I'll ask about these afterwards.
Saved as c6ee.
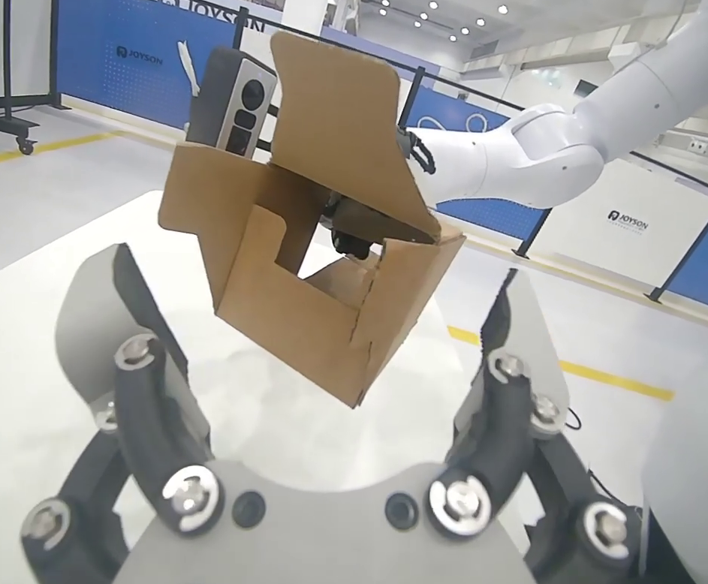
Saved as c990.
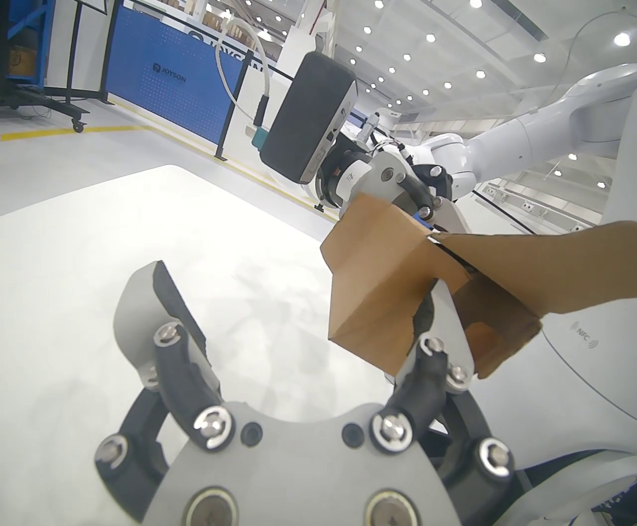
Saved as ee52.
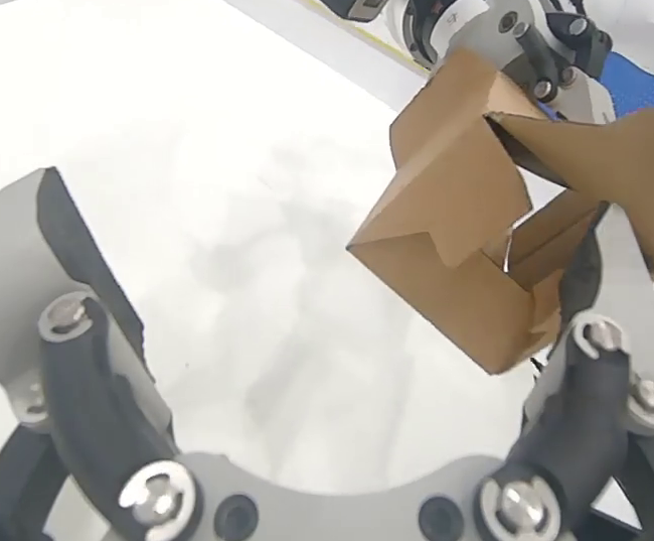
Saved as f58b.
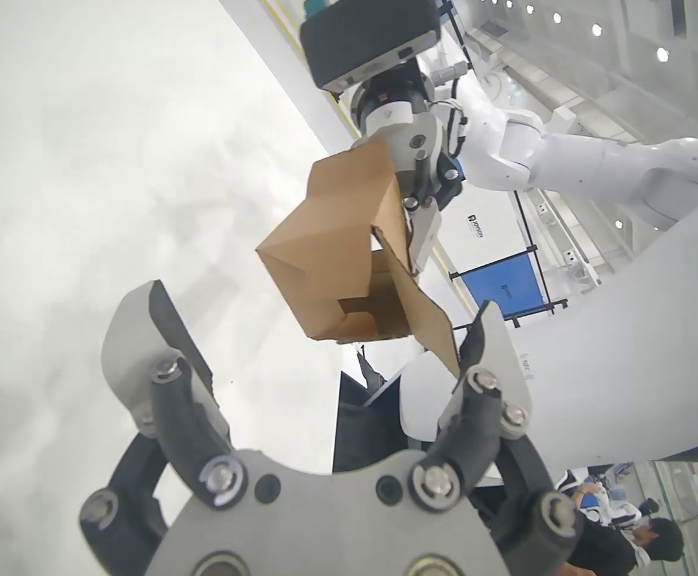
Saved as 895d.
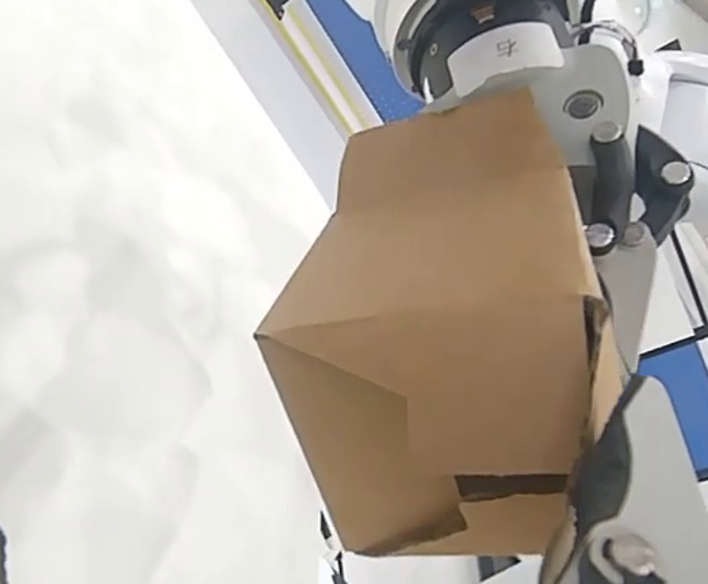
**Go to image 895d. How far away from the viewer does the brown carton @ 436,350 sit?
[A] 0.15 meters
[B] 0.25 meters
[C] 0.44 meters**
[A]

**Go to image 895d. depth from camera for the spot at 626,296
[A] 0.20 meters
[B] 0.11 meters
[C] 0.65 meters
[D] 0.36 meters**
[A]

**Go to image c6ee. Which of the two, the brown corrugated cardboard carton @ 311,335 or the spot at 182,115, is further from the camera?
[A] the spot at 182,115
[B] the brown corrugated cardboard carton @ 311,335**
[A]

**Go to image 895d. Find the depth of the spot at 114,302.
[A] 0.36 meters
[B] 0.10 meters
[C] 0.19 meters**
[A]

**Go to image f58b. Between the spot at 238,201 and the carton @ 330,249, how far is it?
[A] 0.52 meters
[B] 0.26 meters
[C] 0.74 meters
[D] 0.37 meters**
[B]

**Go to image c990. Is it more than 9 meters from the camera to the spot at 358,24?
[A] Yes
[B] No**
[B]

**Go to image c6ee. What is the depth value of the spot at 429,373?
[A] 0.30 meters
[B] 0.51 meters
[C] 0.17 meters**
[B]

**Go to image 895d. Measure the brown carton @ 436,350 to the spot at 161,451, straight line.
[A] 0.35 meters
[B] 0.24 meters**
[B]

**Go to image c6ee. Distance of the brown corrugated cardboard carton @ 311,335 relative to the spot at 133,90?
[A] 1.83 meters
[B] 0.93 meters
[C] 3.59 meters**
[C]

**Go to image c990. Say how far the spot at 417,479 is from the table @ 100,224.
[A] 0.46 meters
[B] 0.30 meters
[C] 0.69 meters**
[A]

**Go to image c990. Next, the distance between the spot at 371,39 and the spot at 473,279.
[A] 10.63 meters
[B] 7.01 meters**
[B]

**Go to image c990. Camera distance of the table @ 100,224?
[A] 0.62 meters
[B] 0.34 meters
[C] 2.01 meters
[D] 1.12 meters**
[B]

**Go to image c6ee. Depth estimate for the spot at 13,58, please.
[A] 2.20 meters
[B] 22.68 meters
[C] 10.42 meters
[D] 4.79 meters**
[A]

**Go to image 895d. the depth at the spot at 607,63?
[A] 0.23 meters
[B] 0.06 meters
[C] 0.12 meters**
[A]

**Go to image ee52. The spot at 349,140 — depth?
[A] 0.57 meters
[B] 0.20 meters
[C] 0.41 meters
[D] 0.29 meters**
[A]

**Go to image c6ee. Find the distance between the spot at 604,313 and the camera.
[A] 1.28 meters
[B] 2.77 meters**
[B]

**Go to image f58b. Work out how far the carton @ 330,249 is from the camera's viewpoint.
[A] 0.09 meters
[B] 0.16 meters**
[B]

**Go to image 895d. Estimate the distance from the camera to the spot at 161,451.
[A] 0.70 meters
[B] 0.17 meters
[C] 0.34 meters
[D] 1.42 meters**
[C]

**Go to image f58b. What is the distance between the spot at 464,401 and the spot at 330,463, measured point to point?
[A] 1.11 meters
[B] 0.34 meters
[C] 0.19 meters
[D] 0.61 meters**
[B]

